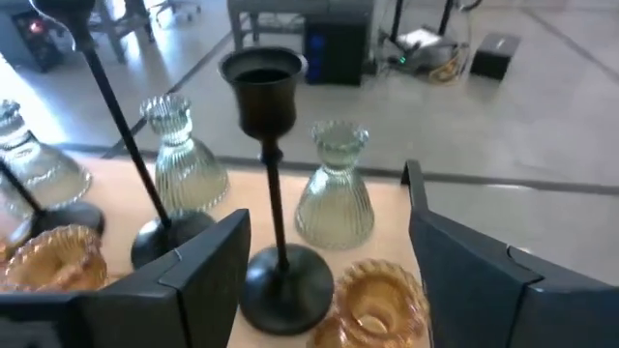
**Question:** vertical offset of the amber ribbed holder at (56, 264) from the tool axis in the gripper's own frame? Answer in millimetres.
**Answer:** Down by 39 mm

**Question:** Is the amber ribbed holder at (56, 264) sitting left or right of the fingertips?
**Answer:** Left

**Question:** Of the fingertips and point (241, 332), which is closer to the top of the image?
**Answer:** The fingertips

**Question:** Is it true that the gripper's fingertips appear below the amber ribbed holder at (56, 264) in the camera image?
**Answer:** No

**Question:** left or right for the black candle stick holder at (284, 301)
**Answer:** Left

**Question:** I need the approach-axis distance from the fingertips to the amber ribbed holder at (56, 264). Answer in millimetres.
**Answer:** 27 mm

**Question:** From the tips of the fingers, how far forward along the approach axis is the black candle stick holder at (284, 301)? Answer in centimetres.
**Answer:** 6.3 cm

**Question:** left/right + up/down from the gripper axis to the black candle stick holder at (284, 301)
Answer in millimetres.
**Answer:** Left by 25 mm / down by 94 mm

